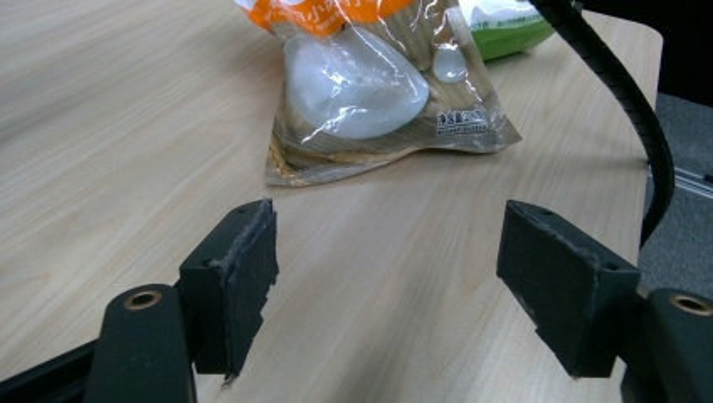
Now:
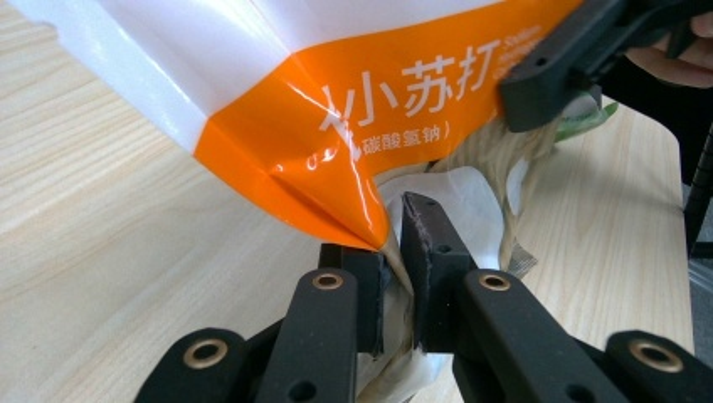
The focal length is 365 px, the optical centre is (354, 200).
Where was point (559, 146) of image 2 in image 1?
[533, 53]
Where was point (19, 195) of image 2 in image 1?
[117, 122]
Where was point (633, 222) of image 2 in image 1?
[602, 100]
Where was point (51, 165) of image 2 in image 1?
[133, 104]
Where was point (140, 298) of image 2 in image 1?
[199, 170]
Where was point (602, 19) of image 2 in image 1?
out of view
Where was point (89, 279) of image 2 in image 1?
[166, 163]
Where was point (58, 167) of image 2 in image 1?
[138, 105]
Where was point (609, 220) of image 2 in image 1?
[578, 101]
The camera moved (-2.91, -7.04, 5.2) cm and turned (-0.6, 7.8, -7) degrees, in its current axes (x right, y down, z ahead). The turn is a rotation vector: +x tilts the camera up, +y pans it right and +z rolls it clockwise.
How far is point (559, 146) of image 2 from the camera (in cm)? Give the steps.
In image 1: (533, 53)
Lens distortion: small
Without the rotation = (533, 53) rotated by (0.6, -7.8, 7) degrees = (491, 76)
Shift in y = 76 - 146 = -70 px
Pixels from centre = 76 - 200 = -124 px
Depth = (focal length * move down - pixels from centre * move ahead) / shift = (365 * (-7.04) - (-124) * 5.2) / (-70) = (-2569.6 - (-644.8)) / (-70) = -1924.8 / (-70) = 27.5 cm
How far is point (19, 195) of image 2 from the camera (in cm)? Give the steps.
In image 1: (117, 122)
Lens distortion: small
Without the rotation = (117, 122) rotated by (0.6, -7.8, 7) degrees = (52, 75)
Shift in y = 75 - 195 = -120 px
Pixels from centre = 75 - 200 = -125 px
Depth = (focal length * move down - pixels from centre * move ahead) / shift = (365 * (-7.04) - (-125) * 5.2) / (-120) = (-2569.6 - (-650)) / (-120) = -1919.6 / (-120) = 16.0 cm
